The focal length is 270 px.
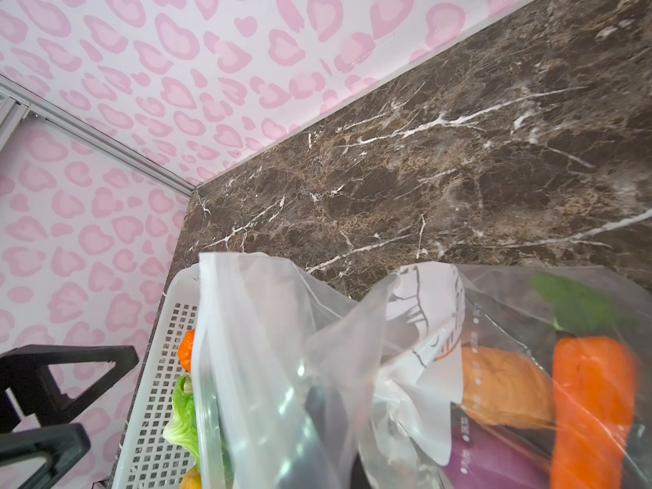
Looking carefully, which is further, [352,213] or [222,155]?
[222,155]

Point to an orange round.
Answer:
(501, 389)

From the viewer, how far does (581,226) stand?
25.0 centimetres

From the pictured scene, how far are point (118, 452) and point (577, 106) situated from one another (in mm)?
1056

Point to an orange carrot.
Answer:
(589,402)

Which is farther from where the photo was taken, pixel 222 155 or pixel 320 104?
pixel 222 155

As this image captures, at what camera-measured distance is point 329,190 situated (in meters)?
0.47

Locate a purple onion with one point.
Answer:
(492, 461)

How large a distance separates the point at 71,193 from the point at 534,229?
920mm

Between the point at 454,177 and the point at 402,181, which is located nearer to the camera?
the point at 454,177

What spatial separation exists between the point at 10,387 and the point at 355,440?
0.877 ft

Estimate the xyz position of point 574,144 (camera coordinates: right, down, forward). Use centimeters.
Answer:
(24.6, -9.2, 27.5)

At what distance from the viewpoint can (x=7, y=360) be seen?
191 mm

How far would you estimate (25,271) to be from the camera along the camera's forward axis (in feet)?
1.91

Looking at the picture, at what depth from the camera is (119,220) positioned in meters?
0.73

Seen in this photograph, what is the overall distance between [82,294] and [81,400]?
59.7cm

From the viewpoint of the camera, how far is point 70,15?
18.25 inches

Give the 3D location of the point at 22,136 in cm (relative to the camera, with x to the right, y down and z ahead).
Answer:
(-68.3, -22.8, 60.5)

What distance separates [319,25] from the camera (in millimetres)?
442

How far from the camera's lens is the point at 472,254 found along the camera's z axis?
0.973 feet
